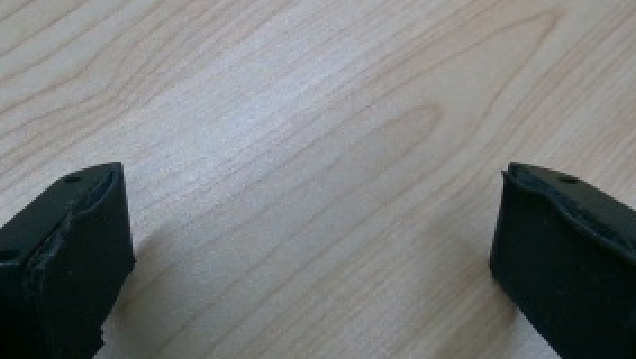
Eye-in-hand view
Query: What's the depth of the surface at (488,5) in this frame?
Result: roughly 14 cm
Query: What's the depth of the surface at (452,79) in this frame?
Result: roughly 13 cm
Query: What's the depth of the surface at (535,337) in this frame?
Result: roughly 10 cm
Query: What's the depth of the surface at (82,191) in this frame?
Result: roughly 8 cm
